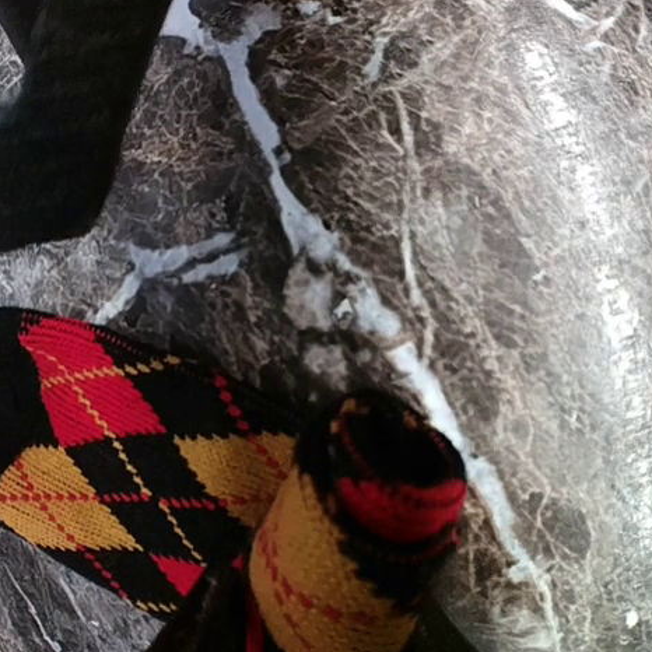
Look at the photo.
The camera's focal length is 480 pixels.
Please report the left/right offset of the argyle sock at <116, 452> from the gripper. [millimeters] Just the number. Count right as positive. Answer: -48
Up or down relative to the camera picture to get the arm pointing at the argyle sock at <116, 452>? Answer: up
please estimate depth for the argyle sock at <116, 452>
[millimeters] Just the number. Answer: 111
